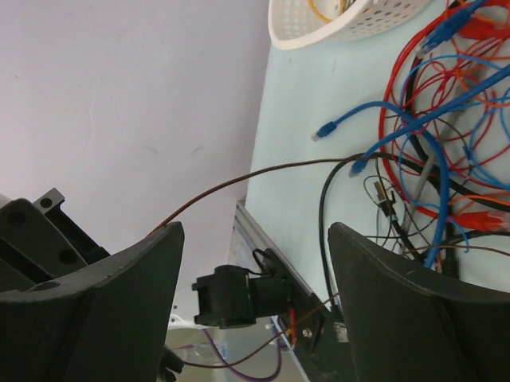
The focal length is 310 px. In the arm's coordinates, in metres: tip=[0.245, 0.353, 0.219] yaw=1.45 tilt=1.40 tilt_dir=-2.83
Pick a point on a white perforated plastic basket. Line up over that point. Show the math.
White perforated plastic basket: pixel (296, 28)
Going straight down, the gripper lands at: (496, 236)
Offset right in the picture ≈ -0.175 m
Offset up in the picture ≈ 0.294 m
Picture right, in the arm's axes = (cos(yaw), sin(yaw)) = (cos(1.45), sin(1.45)) = (0.121, 0.993)
Picture up, in the arm's axes = (-sin(yaw), cos(yaw)) = (-0.993, 0.121)
Move = offset right × picture right + offset up × picture up = -0.175 × (0.121, 0.993) + 0.294 × (-0.993, 0.121) = (-0.313, -0.138) m
New position = tip + move = (0.245, 0.353) + (-0.313, -0.138) = (-0.068, 0.215) m
Length of the move = √((-0.313)² + (-0.138)²) = 0.342 m
Lined up before moving (within 0.02 m)? 0.342 ≥ 0.02, so no
